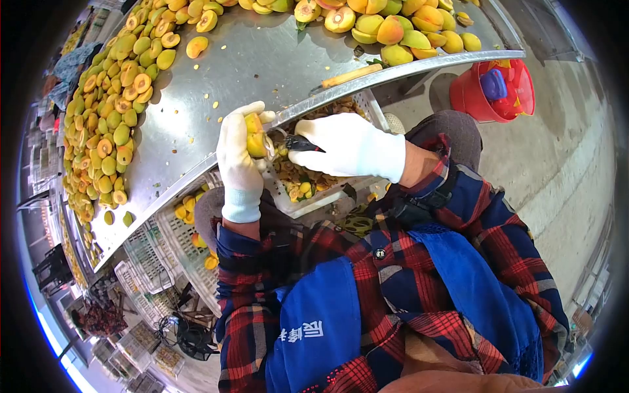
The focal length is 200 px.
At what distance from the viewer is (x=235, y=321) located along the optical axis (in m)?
0.22

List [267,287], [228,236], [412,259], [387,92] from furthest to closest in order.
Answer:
[387,92] → [267,287] → [228,236] → [412,259]

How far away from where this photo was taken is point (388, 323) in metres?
0.15

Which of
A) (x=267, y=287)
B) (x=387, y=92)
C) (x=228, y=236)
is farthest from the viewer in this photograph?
(x=387, y=92)

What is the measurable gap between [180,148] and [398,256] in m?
0.51

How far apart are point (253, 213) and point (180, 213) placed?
619 millimetres

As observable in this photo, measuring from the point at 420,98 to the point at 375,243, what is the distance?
680 mm

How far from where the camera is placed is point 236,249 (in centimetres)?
26.0

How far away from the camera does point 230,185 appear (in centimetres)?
23.5

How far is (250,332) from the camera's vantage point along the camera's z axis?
19.5cm

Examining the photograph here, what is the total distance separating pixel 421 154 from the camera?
22.6 cm

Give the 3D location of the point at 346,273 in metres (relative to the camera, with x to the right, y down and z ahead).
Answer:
(0.028, 0.086, 0.229)

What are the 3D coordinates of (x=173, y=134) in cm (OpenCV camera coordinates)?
(-37.6, -16.8, 37.8)

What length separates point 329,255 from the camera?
33.0 cm

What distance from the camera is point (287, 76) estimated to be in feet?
1.09

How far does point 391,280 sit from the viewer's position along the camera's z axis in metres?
0.19

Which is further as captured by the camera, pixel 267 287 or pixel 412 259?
pixel 267 287

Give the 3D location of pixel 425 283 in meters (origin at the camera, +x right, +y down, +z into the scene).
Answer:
(0.105, 0.084, 0.176)

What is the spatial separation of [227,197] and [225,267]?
0.381ft

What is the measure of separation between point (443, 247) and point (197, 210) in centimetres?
38.5

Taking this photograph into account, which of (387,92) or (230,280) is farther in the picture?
(387,92)

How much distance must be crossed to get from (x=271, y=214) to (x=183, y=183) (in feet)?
0.68
